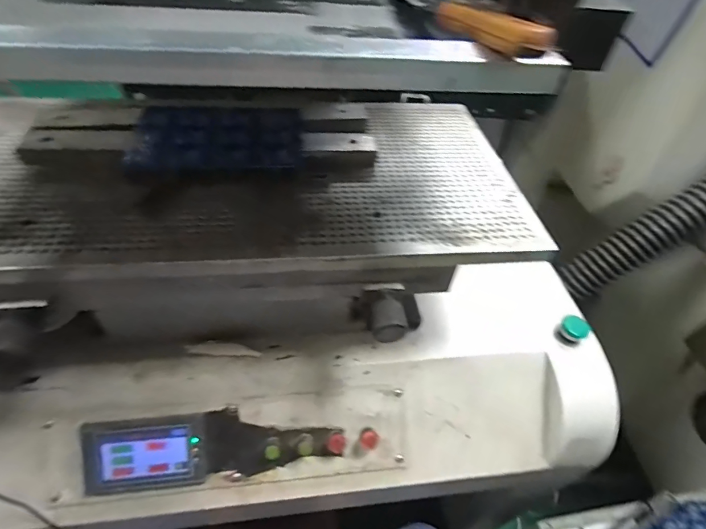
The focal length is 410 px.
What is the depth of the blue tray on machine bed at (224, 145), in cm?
47.3
